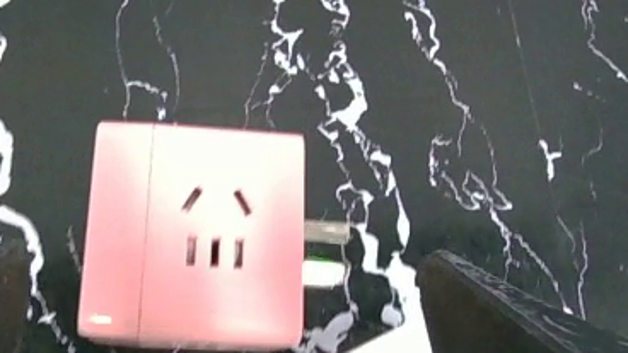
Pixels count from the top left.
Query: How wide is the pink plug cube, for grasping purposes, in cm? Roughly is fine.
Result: 6
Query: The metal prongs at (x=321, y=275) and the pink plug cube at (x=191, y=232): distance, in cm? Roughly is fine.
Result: 5
